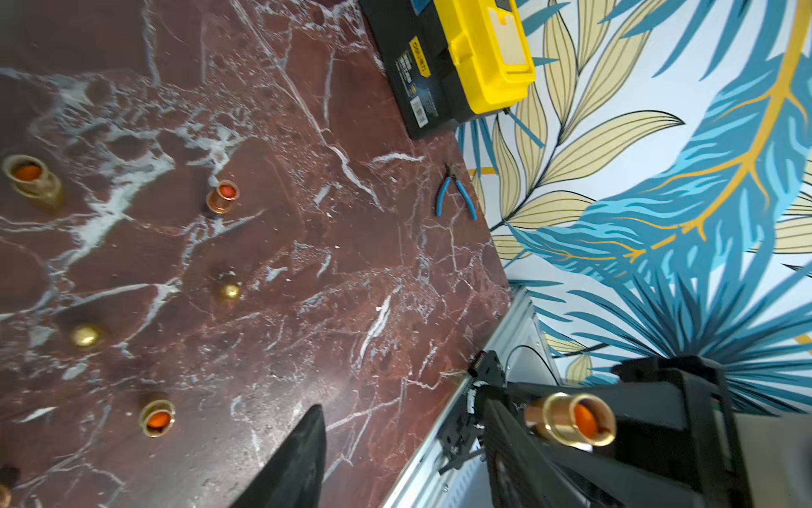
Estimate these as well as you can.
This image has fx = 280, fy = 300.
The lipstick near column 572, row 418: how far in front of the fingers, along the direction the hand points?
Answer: Around 0.4 inches.
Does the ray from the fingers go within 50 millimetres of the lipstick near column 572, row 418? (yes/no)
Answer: No.
